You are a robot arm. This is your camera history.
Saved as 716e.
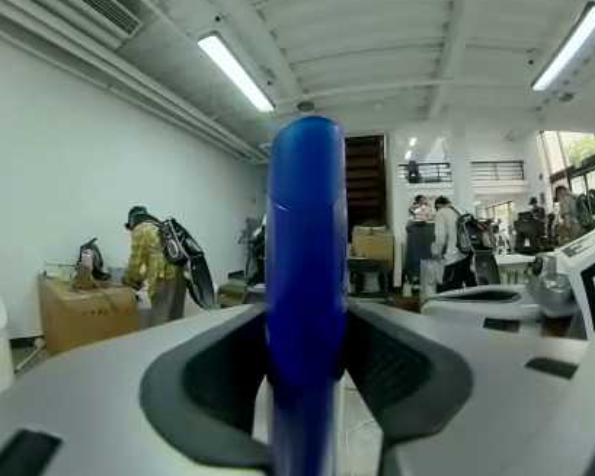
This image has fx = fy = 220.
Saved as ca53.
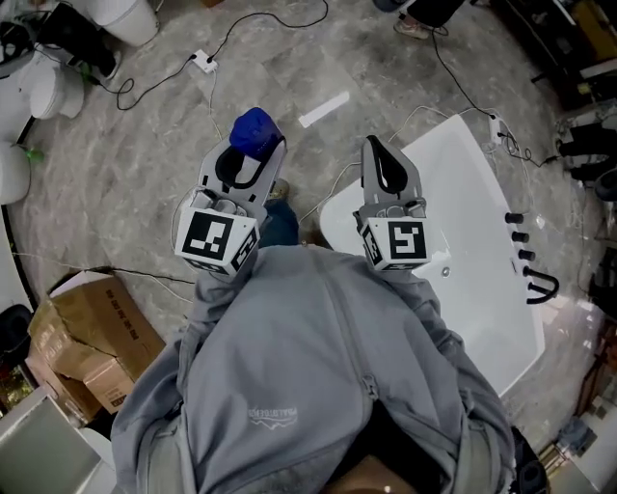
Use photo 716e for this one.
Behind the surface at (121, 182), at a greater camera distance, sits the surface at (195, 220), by 3.7 feet.
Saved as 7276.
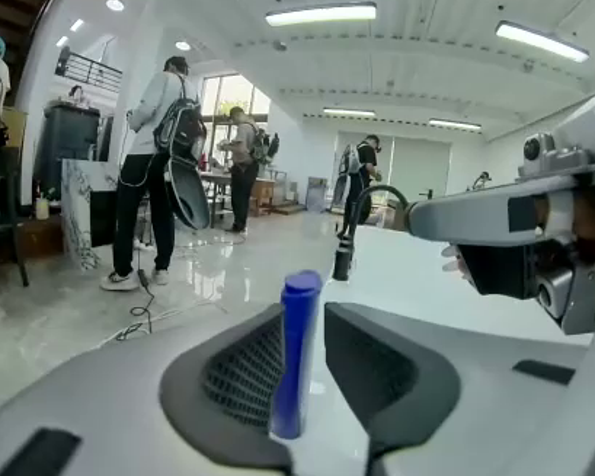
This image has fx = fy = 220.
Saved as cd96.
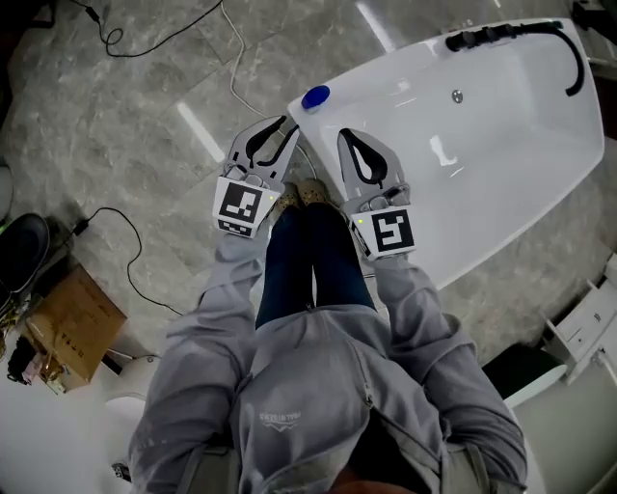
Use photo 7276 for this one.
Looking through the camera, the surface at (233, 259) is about 6.9 feet away.
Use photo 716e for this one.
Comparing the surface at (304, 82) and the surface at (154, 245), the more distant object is the surface at (304, 82).
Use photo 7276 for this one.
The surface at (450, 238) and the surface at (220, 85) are 21.1 feet apart.
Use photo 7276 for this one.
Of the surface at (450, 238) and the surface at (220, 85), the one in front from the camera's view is the surface at (450, 238).
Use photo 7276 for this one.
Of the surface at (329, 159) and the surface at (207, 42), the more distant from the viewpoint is the surface at (329, 159).
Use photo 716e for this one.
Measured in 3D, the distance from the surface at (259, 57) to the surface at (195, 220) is 7.6 feet.
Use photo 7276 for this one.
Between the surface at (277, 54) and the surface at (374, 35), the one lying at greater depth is the surface at (277, 54).
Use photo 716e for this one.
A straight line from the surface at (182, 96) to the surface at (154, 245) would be 7.0 feet long.
